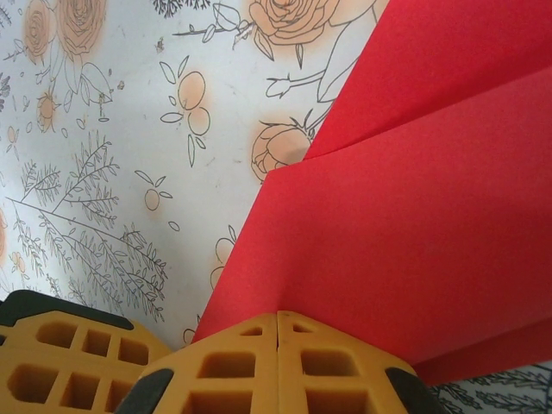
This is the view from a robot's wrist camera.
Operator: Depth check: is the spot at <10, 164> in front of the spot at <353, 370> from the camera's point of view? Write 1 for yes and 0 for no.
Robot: 0
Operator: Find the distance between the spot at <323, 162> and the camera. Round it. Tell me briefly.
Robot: Approximately 8 cm.
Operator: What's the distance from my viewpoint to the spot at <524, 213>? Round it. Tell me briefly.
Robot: Approximately 6 cm.
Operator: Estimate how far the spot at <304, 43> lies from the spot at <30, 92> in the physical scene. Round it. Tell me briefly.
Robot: 16 cm or so.
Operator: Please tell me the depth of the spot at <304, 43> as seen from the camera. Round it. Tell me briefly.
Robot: 8 cm.
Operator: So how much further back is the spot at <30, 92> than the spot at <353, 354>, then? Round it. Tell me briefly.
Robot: 10 cm behind.
